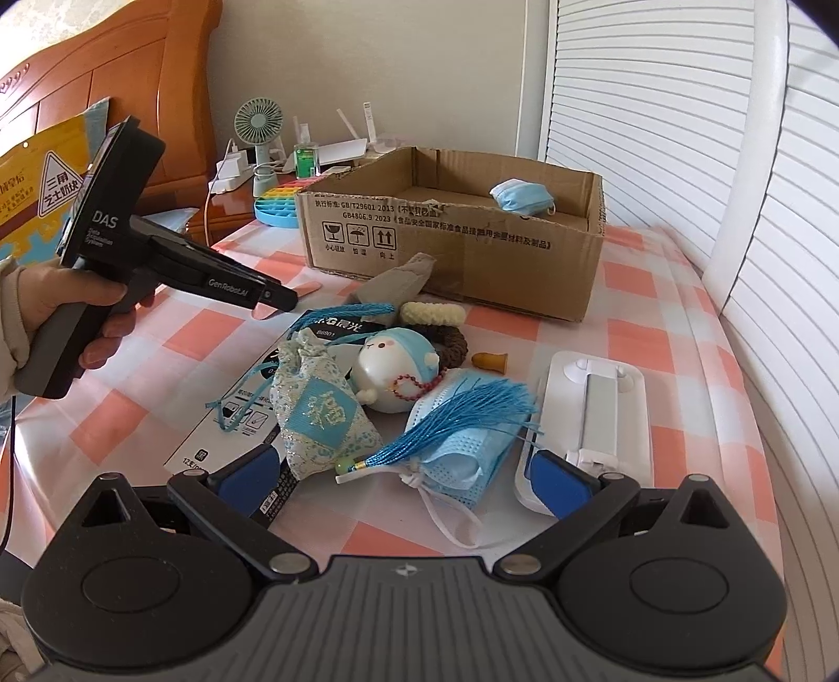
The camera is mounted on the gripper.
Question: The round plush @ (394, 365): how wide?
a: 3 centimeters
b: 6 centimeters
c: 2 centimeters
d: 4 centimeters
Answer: d

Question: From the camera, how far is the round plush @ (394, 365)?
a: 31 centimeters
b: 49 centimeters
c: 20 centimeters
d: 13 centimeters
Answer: c

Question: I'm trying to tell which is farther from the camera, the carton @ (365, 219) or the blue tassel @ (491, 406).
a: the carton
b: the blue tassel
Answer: a

